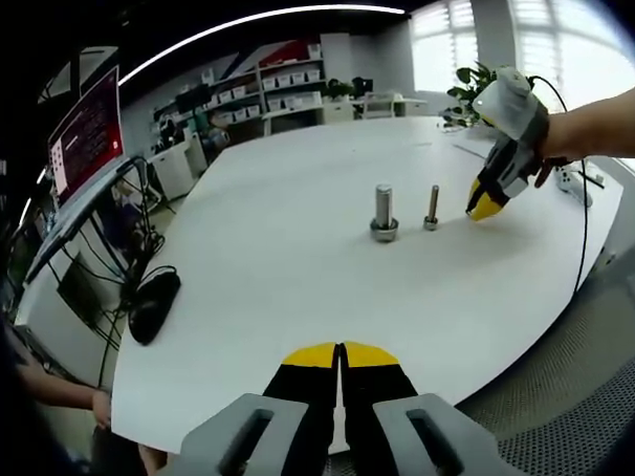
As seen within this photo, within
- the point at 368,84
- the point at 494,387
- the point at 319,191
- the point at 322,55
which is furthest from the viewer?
the point at 322,55

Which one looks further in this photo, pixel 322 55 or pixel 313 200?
pixel 322 55

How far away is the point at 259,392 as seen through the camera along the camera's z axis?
144 millimetres

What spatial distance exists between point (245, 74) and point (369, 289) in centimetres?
583.9

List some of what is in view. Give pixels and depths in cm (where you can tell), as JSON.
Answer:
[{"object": "potted plant", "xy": [471, 85], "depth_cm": 63.3}, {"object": "black mouse", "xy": [153, 303], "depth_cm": 21.5}, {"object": "red-lit monitor", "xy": [86, 136]}]

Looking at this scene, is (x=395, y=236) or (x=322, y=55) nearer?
(x=395, y=236)

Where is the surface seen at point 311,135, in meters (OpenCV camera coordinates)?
(-0.030, -0.425, 0.855)

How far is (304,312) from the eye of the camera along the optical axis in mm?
204

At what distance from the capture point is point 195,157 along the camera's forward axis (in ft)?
11.15

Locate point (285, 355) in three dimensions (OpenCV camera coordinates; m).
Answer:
(-0.029, 0.100, 0.170)

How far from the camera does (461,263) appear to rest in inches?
8.28

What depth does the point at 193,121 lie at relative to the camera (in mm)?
3151

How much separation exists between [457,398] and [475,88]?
1074 millimetres

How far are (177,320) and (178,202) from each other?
11.206 ft

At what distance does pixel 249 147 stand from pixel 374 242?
0.84 metres

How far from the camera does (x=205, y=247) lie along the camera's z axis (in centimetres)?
32.5

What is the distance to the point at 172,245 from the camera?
0.35 m

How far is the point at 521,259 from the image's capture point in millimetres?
188
